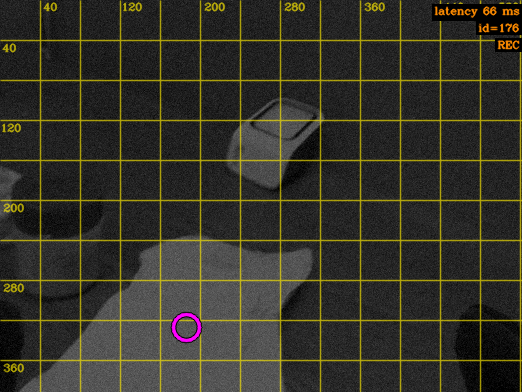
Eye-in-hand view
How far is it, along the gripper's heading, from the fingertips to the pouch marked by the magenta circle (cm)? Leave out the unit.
15.9
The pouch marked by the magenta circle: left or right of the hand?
left
